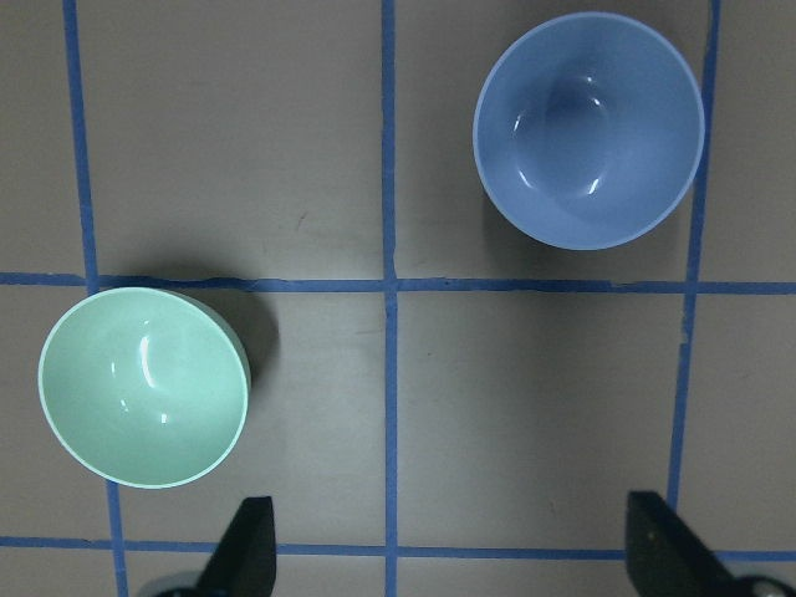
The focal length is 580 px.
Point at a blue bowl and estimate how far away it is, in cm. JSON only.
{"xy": [590, 123], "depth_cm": 42.8}
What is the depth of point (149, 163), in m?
0.451
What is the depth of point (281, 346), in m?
0.476
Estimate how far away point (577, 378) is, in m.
0.478
